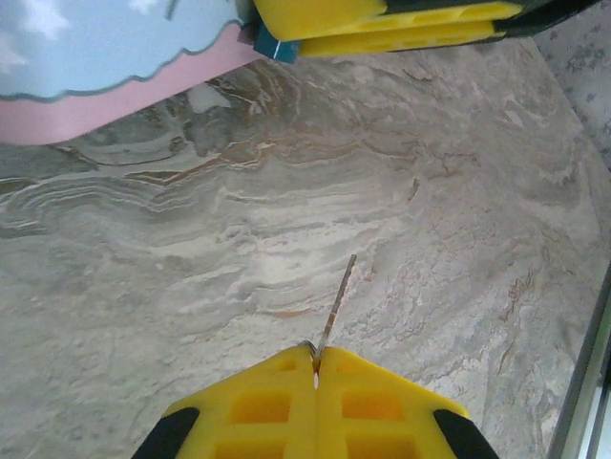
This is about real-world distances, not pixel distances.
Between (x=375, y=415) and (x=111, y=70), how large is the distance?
84mm

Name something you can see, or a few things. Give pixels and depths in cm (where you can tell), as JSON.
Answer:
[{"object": "key", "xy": [339, 296]}, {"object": "frame rail", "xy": [592, 383], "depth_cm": 31.3}]

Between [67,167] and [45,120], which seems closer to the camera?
[45,120]

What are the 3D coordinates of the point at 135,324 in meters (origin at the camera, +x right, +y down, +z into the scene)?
(-0.064, 0.034, 0.135)

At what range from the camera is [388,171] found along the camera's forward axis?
0.820 feet

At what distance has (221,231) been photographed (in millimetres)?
167

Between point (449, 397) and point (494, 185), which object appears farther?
point (494, 185)

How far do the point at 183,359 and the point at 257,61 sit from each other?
164 millimetres

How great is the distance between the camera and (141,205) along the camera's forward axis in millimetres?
151

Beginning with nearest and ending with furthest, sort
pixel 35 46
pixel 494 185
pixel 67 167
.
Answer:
pixel 35 46, pixel 67 167, pixel 494 185

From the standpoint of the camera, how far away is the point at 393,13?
8.2cm

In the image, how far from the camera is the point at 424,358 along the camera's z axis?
0.695ft

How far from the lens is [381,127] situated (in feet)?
0.860

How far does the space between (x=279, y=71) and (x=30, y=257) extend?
162 millimetres

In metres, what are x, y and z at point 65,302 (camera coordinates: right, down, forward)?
(-0.083, 0.025, 0.126)

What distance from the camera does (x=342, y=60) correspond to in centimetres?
26.2

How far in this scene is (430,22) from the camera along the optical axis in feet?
0.288

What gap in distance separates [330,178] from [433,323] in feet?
0.351
